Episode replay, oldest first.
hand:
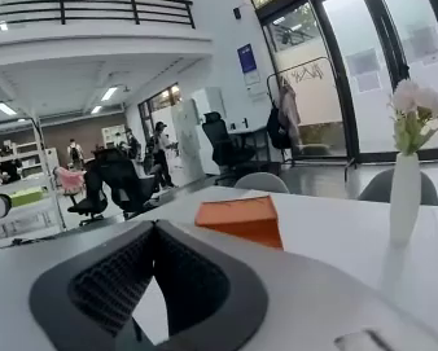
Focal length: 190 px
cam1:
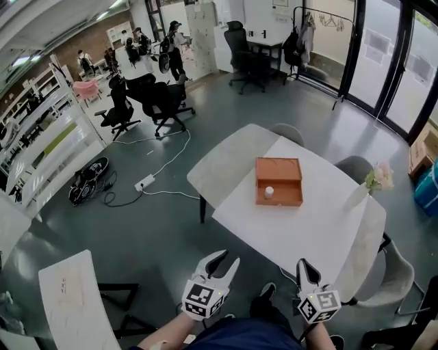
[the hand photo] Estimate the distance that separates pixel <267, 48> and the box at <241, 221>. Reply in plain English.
The Euclidean distance from pixel <267, 48> to the box at <241, 221> measures 3.13 meters.
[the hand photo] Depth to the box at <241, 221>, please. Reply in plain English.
The box at <241, 221> has a depth from the camera of 0.57 meters.
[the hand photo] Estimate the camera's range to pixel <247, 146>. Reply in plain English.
Pixel <247, 146> has a depth from the camera of 3.14 meters.
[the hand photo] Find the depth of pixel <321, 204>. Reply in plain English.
The camera sees pixel <321, 204> at a depth of 0.69 meters.
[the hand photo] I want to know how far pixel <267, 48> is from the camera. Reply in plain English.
From the lens, pixel <267, 48> is about 2.78 meters away.
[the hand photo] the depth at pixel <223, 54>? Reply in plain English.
Pixel <223, 54> is at a depth of 3.10 meters.
